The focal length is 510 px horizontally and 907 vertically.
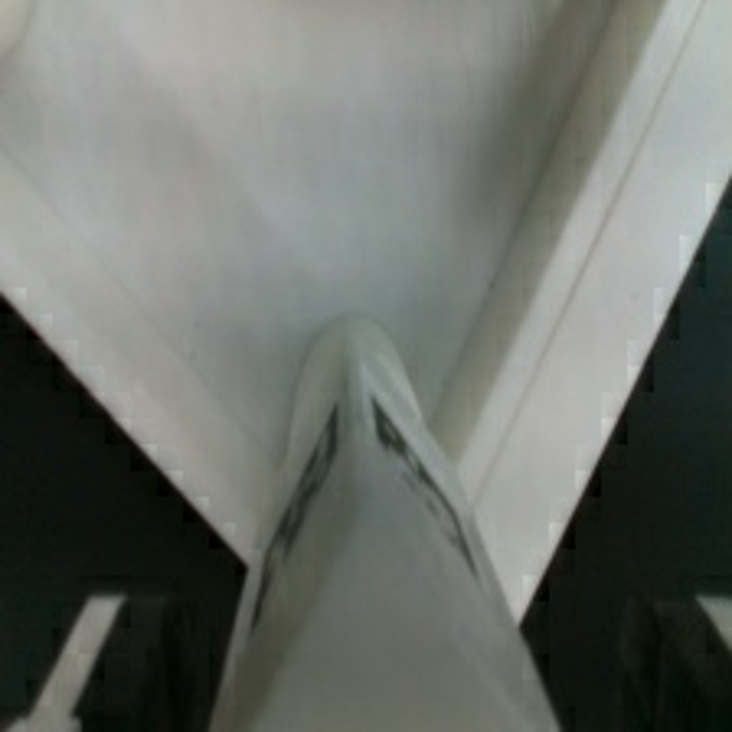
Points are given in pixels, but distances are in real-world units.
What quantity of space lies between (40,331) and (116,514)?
0.140 ft

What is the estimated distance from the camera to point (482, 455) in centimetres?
12.4

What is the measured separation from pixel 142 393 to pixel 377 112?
0.231ft

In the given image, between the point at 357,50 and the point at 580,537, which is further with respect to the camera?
the point at 580,537

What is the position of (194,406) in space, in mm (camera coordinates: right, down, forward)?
(-45, 7, 130)

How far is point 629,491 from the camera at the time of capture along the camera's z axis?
15.9 centimetres

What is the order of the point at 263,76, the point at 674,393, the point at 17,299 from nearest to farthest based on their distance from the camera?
1. the point at 17,299
2. the point at 263,76
3. the point at 674,393

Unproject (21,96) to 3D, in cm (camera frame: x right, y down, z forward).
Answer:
(-8.7, -3.7, 12.9)

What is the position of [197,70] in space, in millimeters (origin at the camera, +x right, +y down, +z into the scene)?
(-44, -42, 132)

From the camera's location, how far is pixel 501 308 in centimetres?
13.5

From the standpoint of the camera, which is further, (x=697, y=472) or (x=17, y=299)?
(x=697, y=472)

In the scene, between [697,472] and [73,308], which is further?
[697,472]

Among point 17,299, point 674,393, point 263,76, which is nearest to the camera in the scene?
point 17,299

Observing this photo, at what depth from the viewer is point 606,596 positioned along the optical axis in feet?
0.535

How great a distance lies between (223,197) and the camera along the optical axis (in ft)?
0.447

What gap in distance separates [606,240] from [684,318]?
5.1 cm

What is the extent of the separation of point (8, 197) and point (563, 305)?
13.1 cm

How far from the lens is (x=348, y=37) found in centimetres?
13.4

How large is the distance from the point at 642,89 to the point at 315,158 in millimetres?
79

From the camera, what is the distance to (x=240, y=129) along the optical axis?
135 millimetres

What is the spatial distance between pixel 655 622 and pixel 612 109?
71mm

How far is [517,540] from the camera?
127mm

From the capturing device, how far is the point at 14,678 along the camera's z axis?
14.8cm
